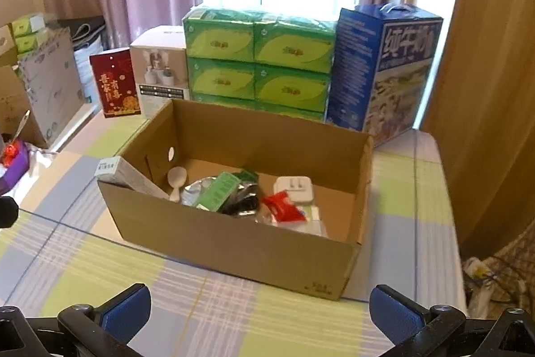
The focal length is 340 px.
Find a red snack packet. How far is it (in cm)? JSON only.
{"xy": [277, 202], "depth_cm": 48.9}
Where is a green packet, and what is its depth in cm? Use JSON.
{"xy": [284, 40], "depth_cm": 50.6}
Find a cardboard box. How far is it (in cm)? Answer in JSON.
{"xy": [384, 44], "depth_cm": 46.3}
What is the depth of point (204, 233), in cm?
40.1
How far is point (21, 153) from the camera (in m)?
0.992
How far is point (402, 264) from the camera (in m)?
0.473
